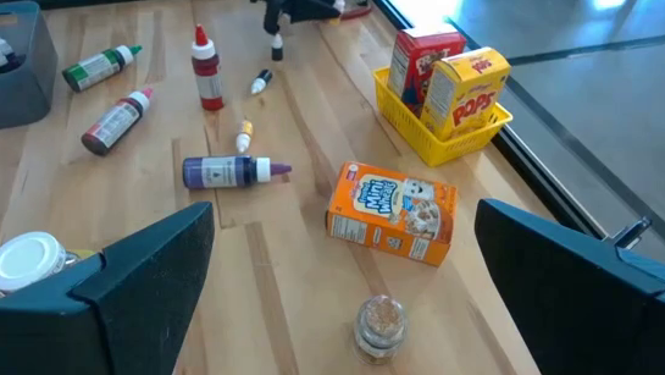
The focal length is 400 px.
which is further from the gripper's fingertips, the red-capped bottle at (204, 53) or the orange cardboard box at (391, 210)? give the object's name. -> The red-capped bottle.
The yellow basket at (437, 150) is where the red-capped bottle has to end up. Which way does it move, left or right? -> Right.
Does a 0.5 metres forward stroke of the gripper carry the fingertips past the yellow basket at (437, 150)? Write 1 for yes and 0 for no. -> 1
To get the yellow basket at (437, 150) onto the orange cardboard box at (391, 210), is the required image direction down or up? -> Down.
